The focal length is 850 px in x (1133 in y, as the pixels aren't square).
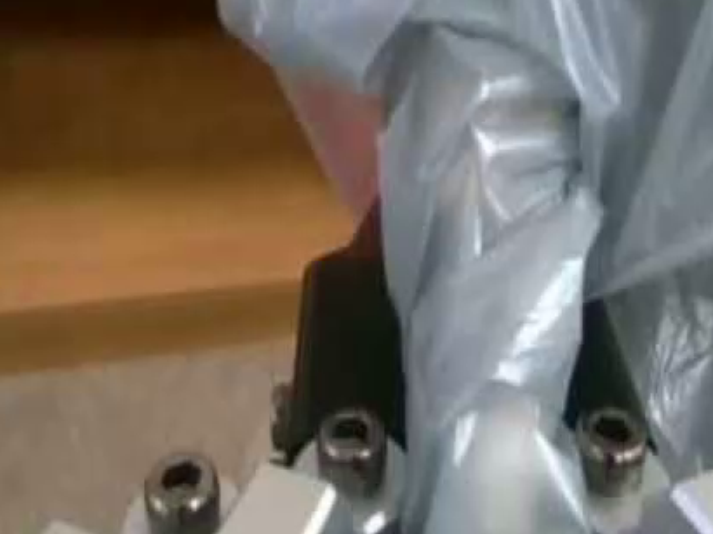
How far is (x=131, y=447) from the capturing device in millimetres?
552

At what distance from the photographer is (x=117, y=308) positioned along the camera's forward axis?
0.535 meters

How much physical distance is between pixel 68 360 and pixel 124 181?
9.6 cm

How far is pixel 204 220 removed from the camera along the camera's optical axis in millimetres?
576

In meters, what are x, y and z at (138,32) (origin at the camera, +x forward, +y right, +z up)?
(0.656, -0.169, 0.137)

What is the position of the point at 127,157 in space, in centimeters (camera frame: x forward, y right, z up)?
(58.9, -15.8, 5.7)

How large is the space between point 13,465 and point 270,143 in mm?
239

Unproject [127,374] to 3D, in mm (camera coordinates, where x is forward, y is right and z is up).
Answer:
(574, -153, -54)

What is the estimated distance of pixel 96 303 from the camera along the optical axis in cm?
52.7

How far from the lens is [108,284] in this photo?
1.745ft

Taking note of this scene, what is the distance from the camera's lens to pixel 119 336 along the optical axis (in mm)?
554

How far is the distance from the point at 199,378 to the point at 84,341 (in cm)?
8.0

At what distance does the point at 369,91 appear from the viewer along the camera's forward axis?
4.54 inches

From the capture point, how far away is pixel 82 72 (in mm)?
621

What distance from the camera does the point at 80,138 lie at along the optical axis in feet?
1.928
